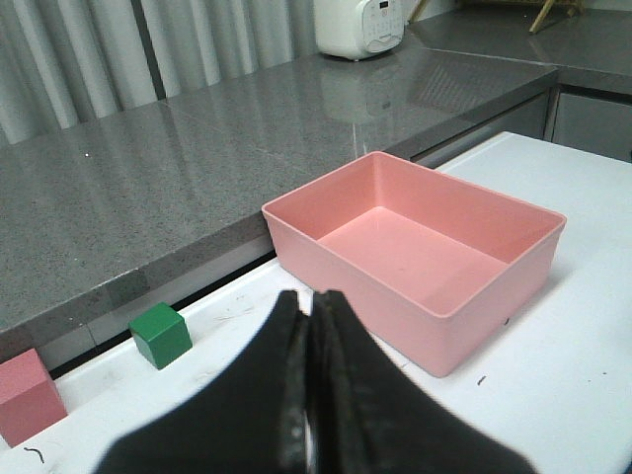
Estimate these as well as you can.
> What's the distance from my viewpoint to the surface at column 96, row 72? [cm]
108.1
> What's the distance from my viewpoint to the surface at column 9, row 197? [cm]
80.2
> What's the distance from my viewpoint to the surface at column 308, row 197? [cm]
71.8
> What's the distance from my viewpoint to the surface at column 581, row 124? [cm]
111.4
